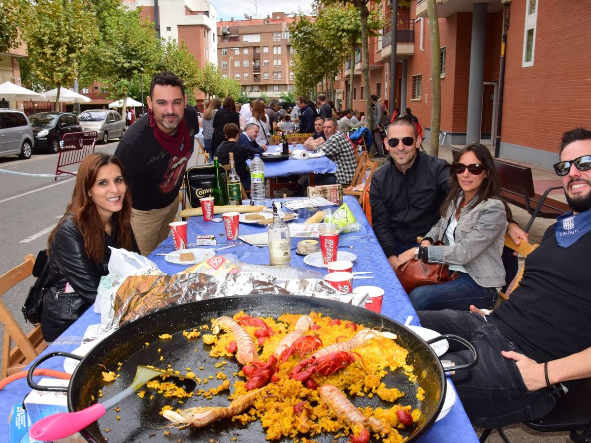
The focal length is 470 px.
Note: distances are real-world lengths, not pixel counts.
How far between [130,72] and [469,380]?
34.8 meters

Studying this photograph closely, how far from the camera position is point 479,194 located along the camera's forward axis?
3.51 metres

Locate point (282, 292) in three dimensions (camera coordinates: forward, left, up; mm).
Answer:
(2141, 57, -327)

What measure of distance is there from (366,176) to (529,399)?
6175mm

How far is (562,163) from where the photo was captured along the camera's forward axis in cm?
244

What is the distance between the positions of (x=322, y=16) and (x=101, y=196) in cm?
2466

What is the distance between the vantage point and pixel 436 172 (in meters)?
4.25

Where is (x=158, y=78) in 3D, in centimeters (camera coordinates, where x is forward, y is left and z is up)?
(420, 123, 129)

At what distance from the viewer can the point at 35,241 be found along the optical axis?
747 cm

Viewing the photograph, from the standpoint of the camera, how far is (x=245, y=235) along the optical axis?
3702 millimetres

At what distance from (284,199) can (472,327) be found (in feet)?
8.96

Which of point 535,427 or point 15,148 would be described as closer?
point 535,427

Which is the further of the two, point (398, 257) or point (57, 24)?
point (57, 24)

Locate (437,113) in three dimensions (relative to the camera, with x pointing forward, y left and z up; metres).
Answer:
(8.52, -2.61, 1.98)

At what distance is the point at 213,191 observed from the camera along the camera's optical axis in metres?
4.61

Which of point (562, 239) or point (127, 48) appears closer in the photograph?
point (562, 239)

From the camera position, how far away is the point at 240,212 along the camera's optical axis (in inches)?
169

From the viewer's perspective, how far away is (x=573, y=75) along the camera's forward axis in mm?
11839

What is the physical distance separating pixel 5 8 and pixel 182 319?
75.1 ft

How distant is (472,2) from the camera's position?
1755cm

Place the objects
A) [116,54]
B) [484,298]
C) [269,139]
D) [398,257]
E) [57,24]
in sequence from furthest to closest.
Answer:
1. [116,54]
2. [57,24]
3. [269,139]
4. [398,257]
5. [484,298]

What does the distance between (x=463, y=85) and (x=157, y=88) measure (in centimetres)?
1861

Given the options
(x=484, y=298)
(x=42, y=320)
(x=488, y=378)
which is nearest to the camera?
(x=488, y=378)
